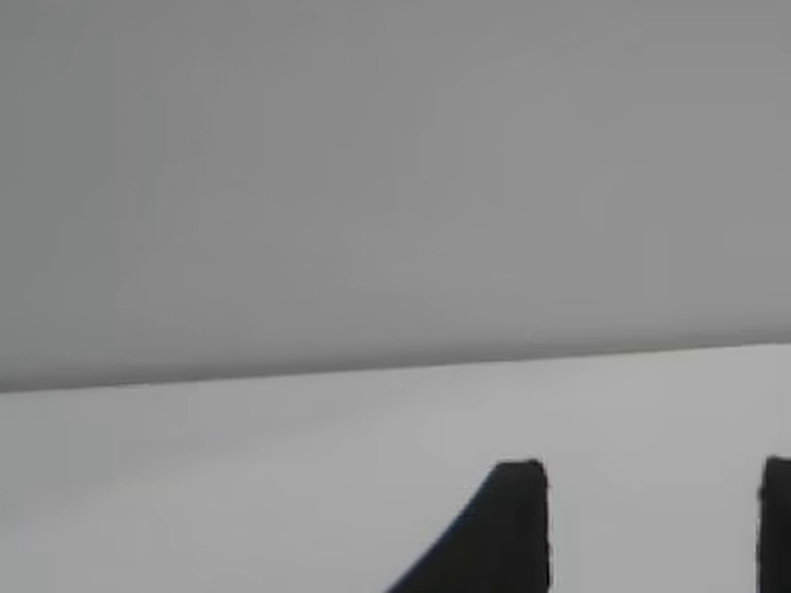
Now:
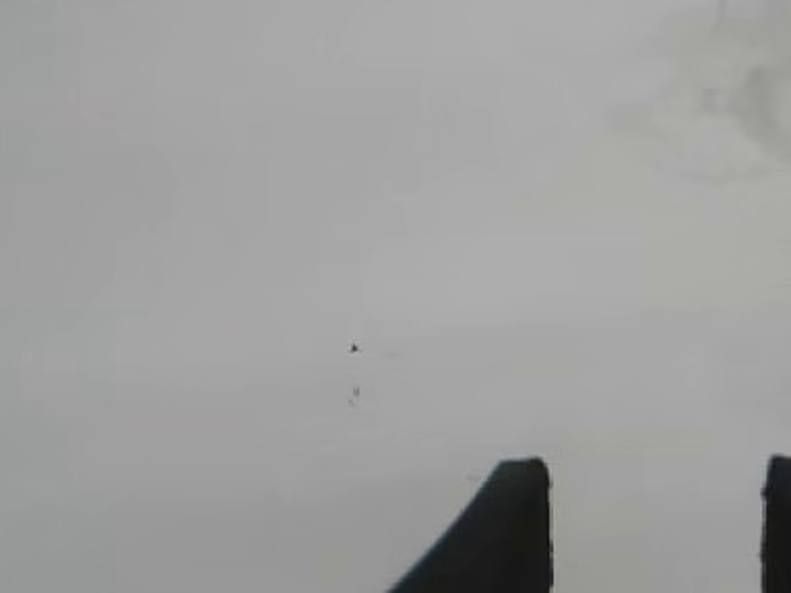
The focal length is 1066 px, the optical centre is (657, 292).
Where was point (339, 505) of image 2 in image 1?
out of view
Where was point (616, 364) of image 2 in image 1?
out of view
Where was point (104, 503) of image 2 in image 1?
out of view
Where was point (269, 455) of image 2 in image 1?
out of view
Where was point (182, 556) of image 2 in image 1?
out of view
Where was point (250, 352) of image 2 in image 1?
out of view
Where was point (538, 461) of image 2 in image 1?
on the gripper
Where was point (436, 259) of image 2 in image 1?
out of view
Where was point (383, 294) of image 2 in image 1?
out of view
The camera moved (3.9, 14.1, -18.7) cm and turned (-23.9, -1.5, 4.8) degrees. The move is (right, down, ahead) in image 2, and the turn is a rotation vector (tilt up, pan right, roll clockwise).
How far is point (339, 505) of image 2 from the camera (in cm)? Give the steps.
Same point in image 1: out of view, so can't triangulate
Depth by eye ~ 39.1 cm
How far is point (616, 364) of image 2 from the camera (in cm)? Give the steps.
Same point in image 1: out of view, so can't triangulate
Depth by eye ~ 42.0 cm
